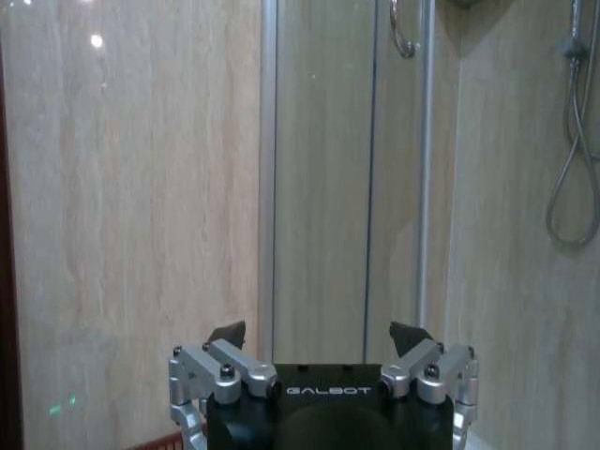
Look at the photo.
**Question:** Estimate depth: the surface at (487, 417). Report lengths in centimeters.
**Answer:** 112.0

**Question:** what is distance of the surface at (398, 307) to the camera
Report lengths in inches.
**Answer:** 18.8

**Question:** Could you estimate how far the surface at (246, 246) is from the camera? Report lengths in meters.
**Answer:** 0.809

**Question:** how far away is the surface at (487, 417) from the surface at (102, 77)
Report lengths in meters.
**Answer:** 1.425

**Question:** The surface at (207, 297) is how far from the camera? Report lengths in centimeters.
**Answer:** 76.8

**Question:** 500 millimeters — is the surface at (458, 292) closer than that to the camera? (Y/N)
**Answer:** N.

